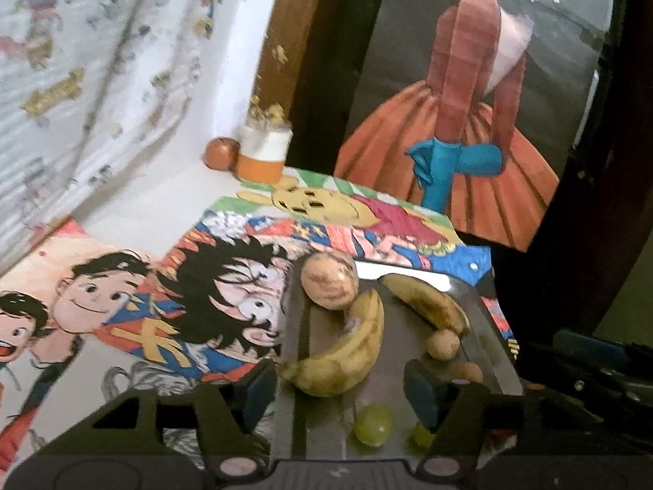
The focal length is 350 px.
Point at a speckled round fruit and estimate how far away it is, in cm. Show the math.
Position in the image: (330, 281)
Endpoints: (300, 281), (358, 281)
Span in the image = 358 - 300 = 58 px
Actual span ≈ 5.1 cm
Depth = focal length × actual span / span in the image = 350 × 5.1 / 58 = 30.8 cm
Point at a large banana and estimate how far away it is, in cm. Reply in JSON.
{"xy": [351, 356], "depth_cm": 22.6}
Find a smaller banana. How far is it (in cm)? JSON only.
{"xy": [430, 304], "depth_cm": 32.9}
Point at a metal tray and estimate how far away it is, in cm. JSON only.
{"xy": [397, 332], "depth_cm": 31.3}
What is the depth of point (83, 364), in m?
0.180
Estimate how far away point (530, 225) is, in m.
0.894
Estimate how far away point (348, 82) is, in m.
0.748
